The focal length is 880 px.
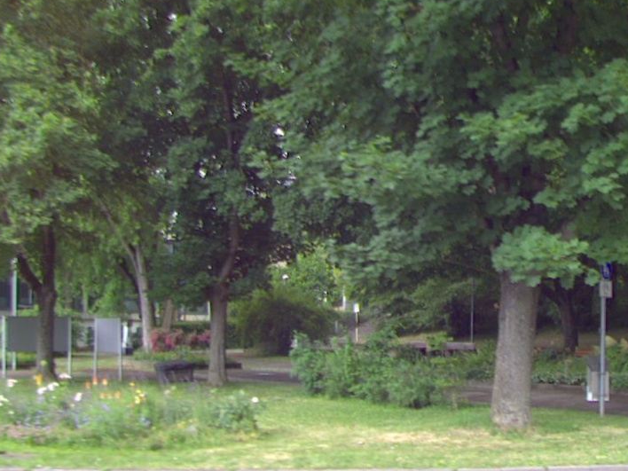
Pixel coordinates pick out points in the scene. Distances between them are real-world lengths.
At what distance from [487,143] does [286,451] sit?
15.9ft

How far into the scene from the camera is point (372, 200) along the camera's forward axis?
1148 cm

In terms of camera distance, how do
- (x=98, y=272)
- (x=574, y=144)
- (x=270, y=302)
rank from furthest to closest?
(x=270, y=302) → (x=98, y=272) → (x=574, y=144)

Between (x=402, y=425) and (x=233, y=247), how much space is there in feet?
35.8

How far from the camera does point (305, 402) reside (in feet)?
62.2

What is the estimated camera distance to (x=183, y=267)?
24.2 meters

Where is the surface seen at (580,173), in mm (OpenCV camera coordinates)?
(3373, -752, 11028)

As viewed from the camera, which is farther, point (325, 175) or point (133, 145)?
point (133, 145)

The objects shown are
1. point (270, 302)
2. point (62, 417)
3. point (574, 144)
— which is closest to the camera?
point (574, 144)

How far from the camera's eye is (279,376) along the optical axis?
93.2 ft

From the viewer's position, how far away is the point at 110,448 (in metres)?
12.1

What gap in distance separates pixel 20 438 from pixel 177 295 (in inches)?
437

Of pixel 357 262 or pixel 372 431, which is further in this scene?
pixel 372 431

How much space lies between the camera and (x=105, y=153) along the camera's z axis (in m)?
20.7

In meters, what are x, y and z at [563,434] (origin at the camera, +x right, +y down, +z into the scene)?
(3.62, 2.75, 12.30)

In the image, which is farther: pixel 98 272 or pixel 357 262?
pixel 98 272

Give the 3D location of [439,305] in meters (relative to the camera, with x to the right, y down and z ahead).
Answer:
(7.50, 3.98, 51.70)

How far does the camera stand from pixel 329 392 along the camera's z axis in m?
19.9

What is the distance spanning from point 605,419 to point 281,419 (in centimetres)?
575

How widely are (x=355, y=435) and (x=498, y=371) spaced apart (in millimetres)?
2421

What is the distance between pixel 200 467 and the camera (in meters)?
9.93

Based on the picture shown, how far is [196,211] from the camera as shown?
23453 millimetres

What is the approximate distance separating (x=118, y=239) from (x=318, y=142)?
24.3 meters
